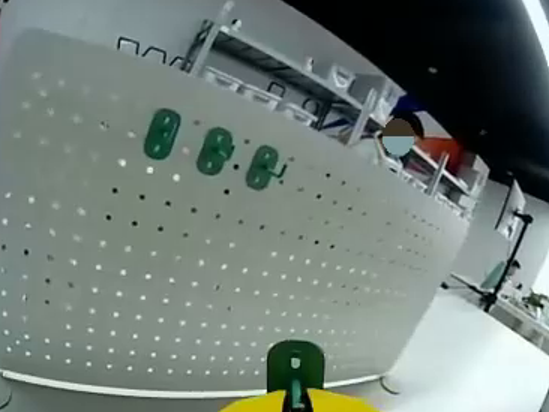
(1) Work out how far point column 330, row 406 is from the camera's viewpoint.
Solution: 8.0 centimetres.
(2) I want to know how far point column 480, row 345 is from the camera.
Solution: 97.3 centimetres.
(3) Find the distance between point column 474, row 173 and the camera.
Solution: 400.8 centimetres.
